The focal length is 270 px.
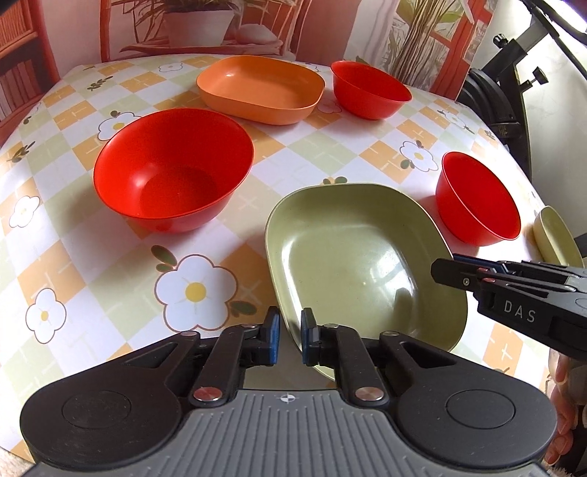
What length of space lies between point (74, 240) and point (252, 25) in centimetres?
53.1

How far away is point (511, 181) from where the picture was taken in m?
0.362

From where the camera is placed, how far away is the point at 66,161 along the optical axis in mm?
209

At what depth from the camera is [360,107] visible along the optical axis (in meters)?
0.308

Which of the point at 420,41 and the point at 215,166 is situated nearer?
the point at 215,166

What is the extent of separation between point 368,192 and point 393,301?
8.7 centimetres

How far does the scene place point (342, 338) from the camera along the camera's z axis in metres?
0.094

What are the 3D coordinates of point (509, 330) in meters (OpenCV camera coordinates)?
(0.232, 0.086, 0.208)

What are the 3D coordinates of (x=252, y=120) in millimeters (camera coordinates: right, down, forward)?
(-38, -137, 269)

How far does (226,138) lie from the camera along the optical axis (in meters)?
0.201

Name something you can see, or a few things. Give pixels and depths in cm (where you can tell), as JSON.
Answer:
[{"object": "orange plate", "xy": [260, 88], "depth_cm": 31.9}, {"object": "pale green plate", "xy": [348, 257], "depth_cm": 20.0}, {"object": "exercise machine", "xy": [513, 91]}, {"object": "flowered table", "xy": [312, 154], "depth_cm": 27.0}, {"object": "large red bowl", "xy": [172, 172], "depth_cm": 21.3}, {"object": "smaller red bowl", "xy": [477, 201], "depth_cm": 27.2}]

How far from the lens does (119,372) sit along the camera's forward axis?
61mm

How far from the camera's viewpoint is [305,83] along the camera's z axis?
1.056 feet

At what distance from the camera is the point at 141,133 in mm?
186

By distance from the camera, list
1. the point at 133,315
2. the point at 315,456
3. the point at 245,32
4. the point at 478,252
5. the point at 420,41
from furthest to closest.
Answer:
1. the point at 420,41
2. the point at 245,32
3. the point at 478,252
4. the point at 133,315
5. the point at 315,456

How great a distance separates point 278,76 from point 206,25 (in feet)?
0.872

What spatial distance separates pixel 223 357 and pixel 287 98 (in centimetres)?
32.9

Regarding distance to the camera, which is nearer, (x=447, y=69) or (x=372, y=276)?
(x=372, y=276)
